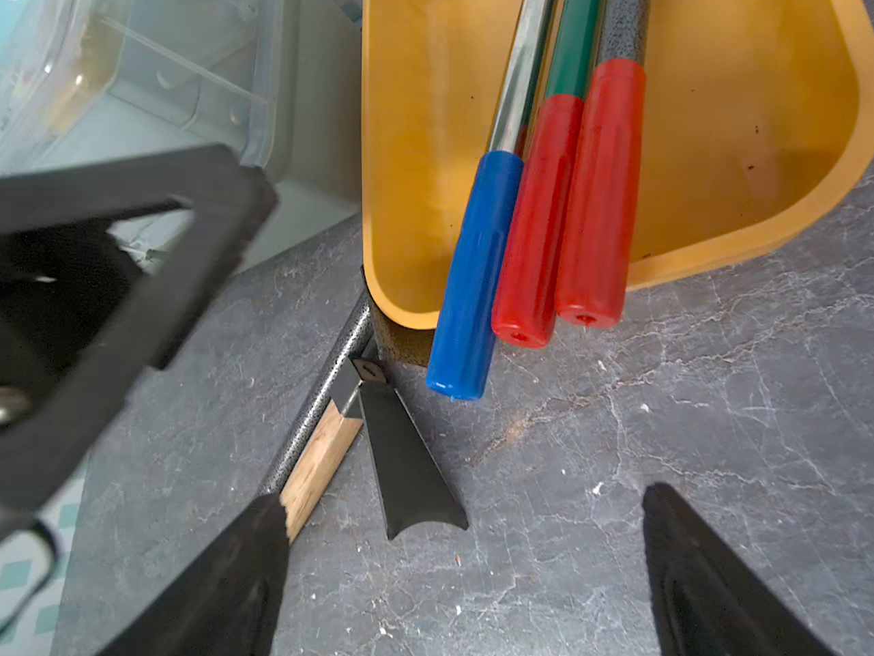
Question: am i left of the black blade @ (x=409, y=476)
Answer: no

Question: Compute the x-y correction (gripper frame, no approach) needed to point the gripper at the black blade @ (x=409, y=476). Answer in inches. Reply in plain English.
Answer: To center the black blade @ (x=409, y=476) on the tool axis, the gripper moves 1.2 in left and 5.6 in down.

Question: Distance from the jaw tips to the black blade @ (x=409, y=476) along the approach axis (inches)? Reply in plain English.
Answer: The forward distance from the fingertips along the gripper's pointing direction to the black blade @ (x=409, y=476) is 5.3 in.

